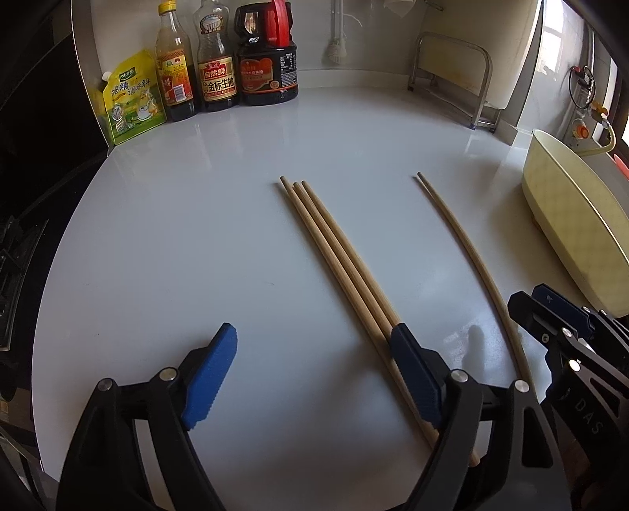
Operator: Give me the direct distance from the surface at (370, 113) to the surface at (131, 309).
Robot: 38.3 cm
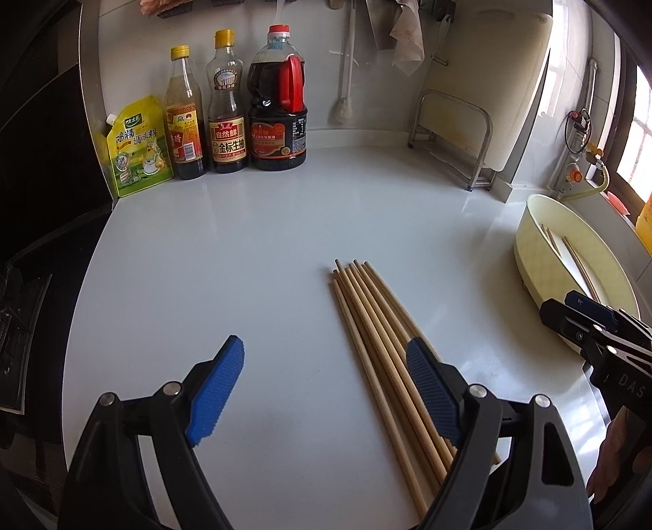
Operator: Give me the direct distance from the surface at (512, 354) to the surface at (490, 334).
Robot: 3.5 cm
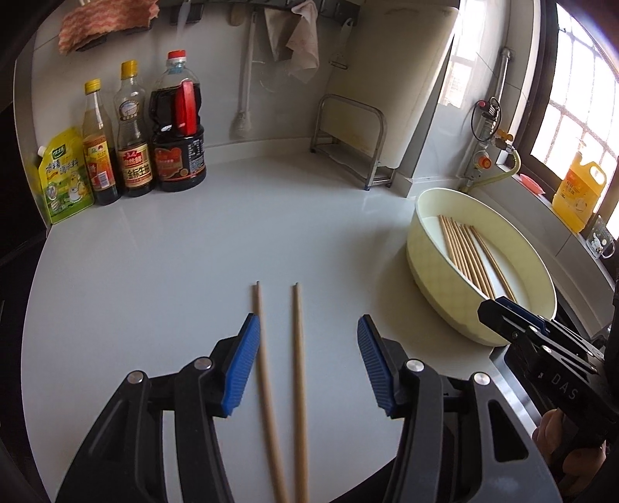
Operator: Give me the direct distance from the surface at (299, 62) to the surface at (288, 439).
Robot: 55.2 cm
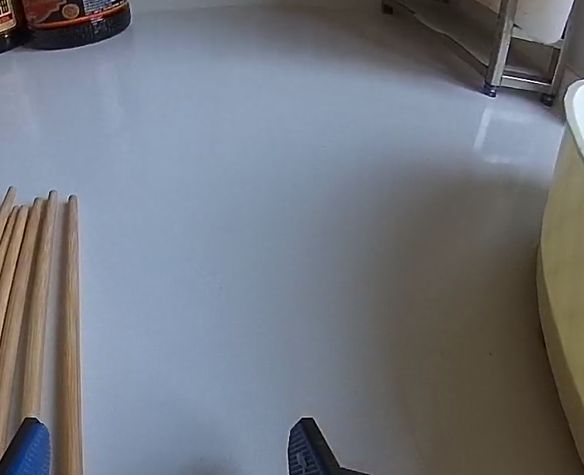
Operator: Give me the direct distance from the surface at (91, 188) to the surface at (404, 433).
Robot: 18.1 cm
